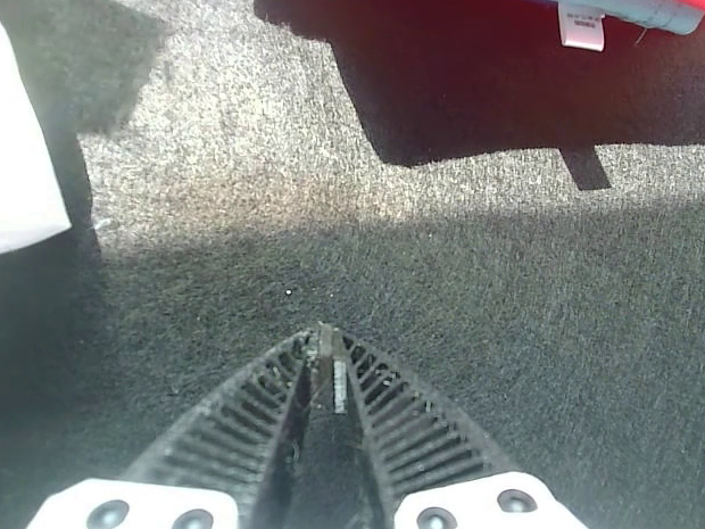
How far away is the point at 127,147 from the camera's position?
0.15 m

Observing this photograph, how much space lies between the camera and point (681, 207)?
19.3cm

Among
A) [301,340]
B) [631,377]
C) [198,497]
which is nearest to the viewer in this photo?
[198,497]

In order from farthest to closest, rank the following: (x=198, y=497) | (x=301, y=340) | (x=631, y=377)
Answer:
(x=631, y=377) > (x=301, y=340) > (x=198, y=497)

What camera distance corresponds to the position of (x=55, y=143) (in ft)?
0.47

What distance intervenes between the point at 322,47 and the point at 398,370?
0.362ft

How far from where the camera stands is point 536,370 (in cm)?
16.9

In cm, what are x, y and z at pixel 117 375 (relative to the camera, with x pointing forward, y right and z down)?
(13.9, -6.3, 3.0)

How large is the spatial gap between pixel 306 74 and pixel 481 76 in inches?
2.46

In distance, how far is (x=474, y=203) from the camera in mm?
173

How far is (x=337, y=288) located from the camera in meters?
0.16

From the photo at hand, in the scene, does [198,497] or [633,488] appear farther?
[633,488]

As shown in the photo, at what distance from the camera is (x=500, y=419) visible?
6.44 inches

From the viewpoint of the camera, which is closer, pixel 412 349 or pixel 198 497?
pixel 198 497

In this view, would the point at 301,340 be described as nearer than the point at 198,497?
No

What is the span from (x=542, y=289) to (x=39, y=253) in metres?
0.15

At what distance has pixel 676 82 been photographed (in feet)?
0.67

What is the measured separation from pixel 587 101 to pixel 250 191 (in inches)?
5.07

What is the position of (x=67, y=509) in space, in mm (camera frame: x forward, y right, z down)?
(73, -40, 35)

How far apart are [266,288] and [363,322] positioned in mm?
31

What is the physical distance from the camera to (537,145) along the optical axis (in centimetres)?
18.3

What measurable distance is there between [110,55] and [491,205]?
0.13 m

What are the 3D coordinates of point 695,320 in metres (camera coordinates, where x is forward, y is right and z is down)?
(0.187, 0.123, 0.020)
